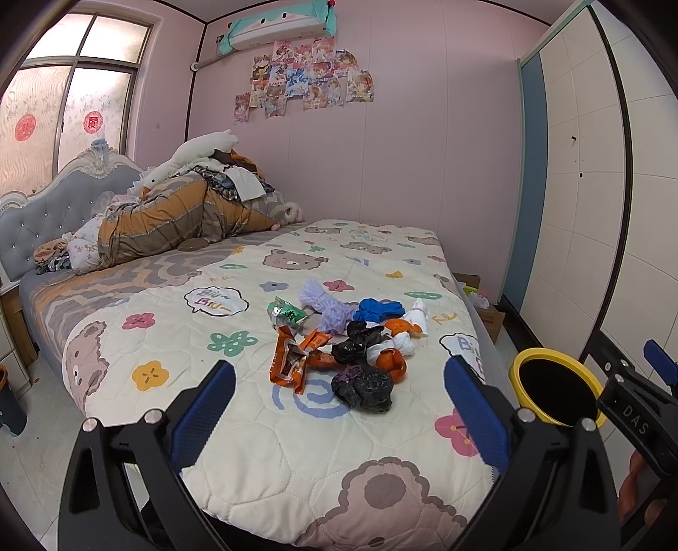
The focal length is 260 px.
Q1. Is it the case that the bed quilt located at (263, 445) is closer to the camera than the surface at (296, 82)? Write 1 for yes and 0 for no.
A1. 1

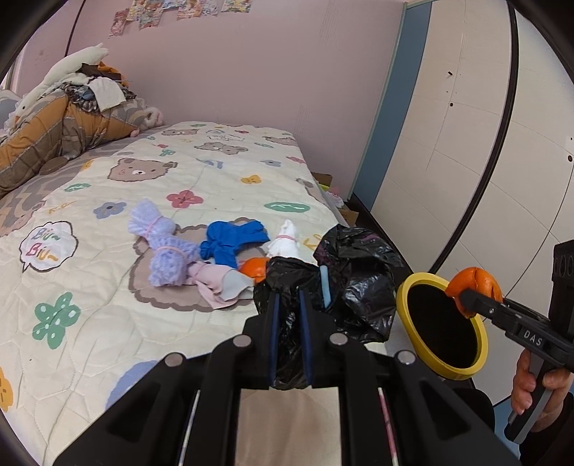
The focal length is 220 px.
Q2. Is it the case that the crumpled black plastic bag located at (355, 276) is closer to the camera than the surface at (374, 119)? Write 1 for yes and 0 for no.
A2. 1

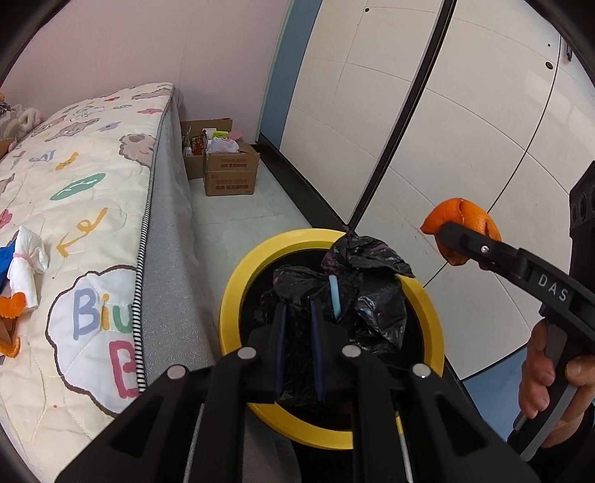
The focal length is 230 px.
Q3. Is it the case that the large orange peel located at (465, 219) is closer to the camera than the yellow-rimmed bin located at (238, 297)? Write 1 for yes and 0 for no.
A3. 1

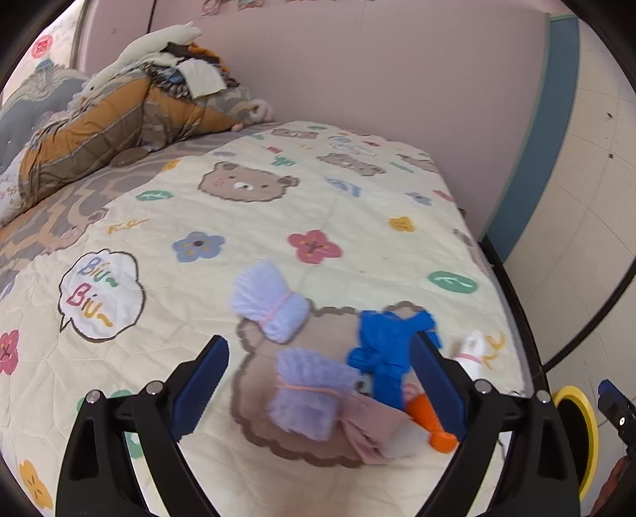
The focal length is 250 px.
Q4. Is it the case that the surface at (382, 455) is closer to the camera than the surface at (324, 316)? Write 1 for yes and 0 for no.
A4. 1

